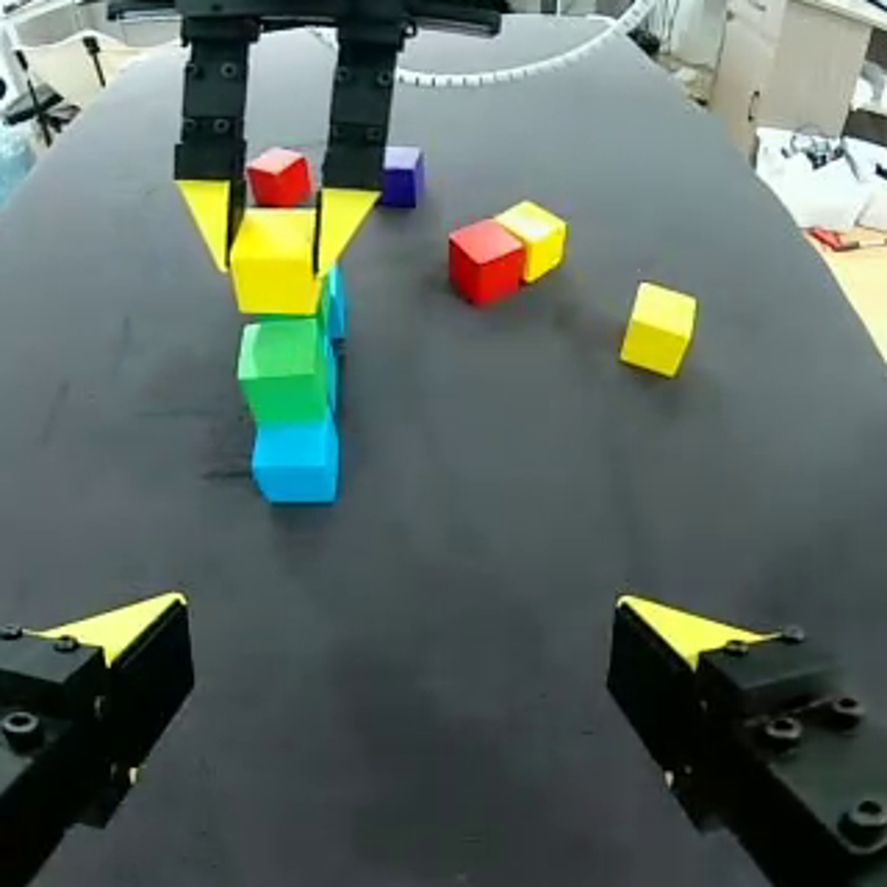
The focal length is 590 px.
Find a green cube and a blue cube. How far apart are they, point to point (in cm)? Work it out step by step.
Green cube: at (281, 367), depth ≈ 22.0 cm
Blue cube: at (295, 455), depth ≈ 22.9 cm
Gap in the image plane ≈ 3.5 cm
Depth gap = 22.9 − 22.0 = 0.9 cm
Distance = √(gap in the image plane² + depth gap²) = √(3.5² + 0.9²) = 3.6 cm
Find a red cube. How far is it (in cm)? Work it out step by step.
Position in the image: (486, 261)
Edge pixels: (450, 261), (522, 261)
Size in the image = 522 − 450 = 72 px
Physical size ≈ 3.9 cm
Distance from the camera = focal length × physical size / size in the image = 590 × 3.9 / 72 = 32.0 cm
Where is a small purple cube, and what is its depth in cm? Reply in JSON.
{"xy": [406, 173], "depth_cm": 35.7}
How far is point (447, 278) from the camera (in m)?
0.331
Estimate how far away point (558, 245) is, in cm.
31.9
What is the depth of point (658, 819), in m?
0.155
